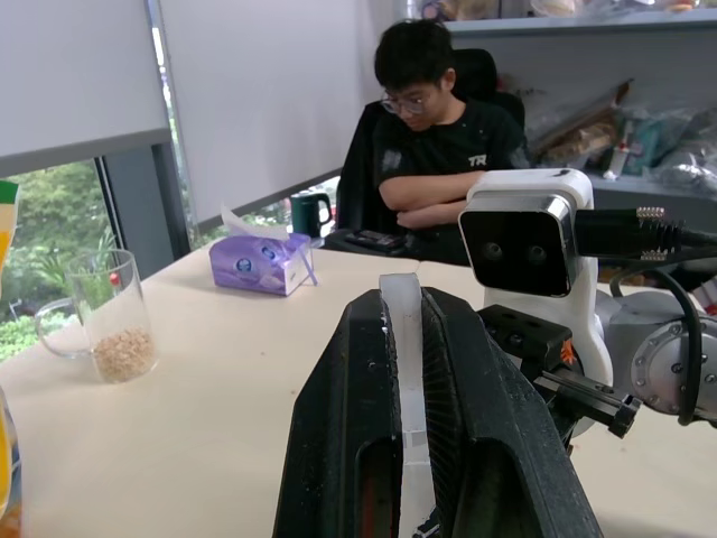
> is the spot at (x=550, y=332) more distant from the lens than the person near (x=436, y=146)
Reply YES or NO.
NO
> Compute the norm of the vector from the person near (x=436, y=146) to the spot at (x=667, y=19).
70.7 cm
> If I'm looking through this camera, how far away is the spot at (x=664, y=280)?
It's roughly 21.6 cm from the lens.
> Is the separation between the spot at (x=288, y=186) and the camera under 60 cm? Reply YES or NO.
NO
